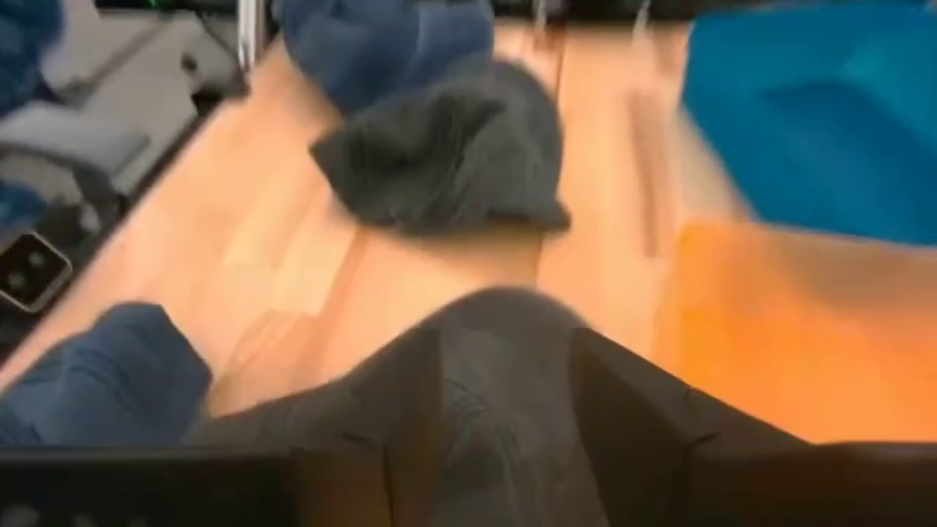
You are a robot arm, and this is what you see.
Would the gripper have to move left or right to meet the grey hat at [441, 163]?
Left.
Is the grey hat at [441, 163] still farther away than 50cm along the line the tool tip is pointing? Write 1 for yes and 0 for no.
0
